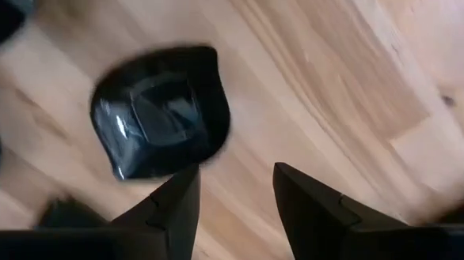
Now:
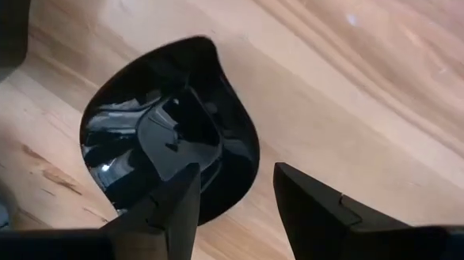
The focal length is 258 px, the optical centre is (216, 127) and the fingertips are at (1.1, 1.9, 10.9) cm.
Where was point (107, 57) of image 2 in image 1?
[120, 33]
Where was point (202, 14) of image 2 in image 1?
[209, 25]
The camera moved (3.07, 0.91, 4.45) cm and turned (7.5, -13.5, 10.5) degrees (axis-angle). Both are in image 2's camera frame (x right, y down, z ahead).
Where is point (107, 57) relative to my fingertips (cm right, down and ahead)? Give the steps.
Same point in image 1: (120, 33)
Lens distortion: small
Without the rotation = (120, 33) rotated by (-7.5, 13.5, -10.5) degrees = (176, 86)
Shift in x = 176 − 107 = 69 px
Pixels from centre = 176 − 216 = -40 px
Depth = (focal length × move right − pixels from centre × move ahead) ÷ shift = (258 × 3.07 − (-40) × 4.45) ÷ 69 = (792.06 − (-178)) ÷ 69 = 970.06 ÷ 69 = 14.1 cm
Right of the camera = (x − centre x) × depth ÷ focal length = (107 − 216) × 14.1 ÷ 258 = -6.0 cm
Down from the camera = (y − centre y) × depth ÷ focal length = (57 − 127) × 14.1 ÷ 258 = -3.8 cm
Offset = (right, down, depth) − fingertips = (-6.0, -3.8, 14.1) − (1.1, 1.9, 10.9) = (-7.1, -5.7, 3.2) cm
Would the fingertips close on that exact spot? no
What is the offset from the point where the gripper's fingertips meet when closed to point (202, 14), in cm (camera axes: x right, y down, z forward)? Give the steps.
Same point in image 1: (209, 25)
Lens distortion: small
Without the rotation = (209, 25) rotated by (-7.5, 13.5, -10.5) degrees = (254, 59)
Shift in x = 254 − 202 = 52 px
Pixels from centre = 254 − 216 = 38 px
Depth = (focal length × move right − pixels from centre × move ahead) ÷ shift = (258 × 3.07 − 38 × 4.45) ÷ 52 = (792.06 − 169.1) ÷ 52 = 622.96 ÷ 52 = 12.0 cm
Right of the camera = (x − centre x) × depth ÷ focal length = (202 − 216) × 12.0 ÷ 258 = -0.7 cm
Down from the camera = (y − centre y) × depth ÷ focal length = (14 − 127) × 12.0 ÷ 258 = -5.3 cm
Offset = (right, down, depth) − fingertips = (-0.7, -5.3, 12.0) − (1.1, 1.9, 10.9) = (-1.8, -7.2, 1.1) cm
Would the fingertips close on that exact spot? no
